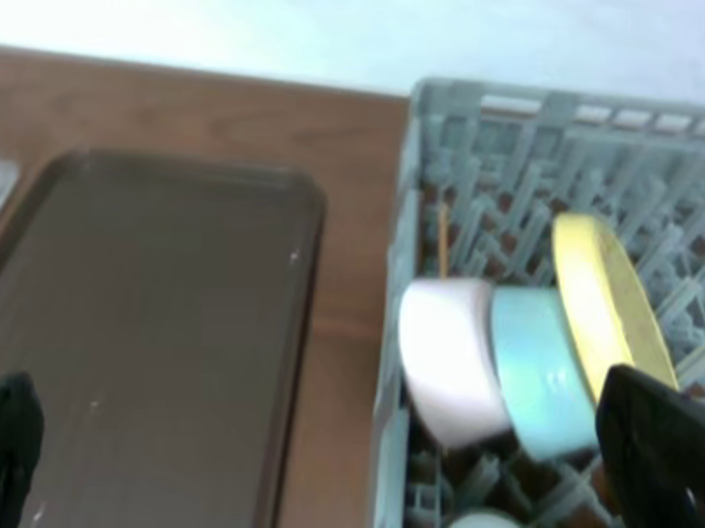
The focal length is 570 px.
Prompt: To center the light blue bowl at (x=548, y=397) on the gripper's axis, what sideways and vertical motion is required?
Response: right 14 centimetres, down 17 centimetres

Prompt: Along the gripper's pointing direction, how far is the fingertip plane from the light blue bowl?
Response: 19 centimetres

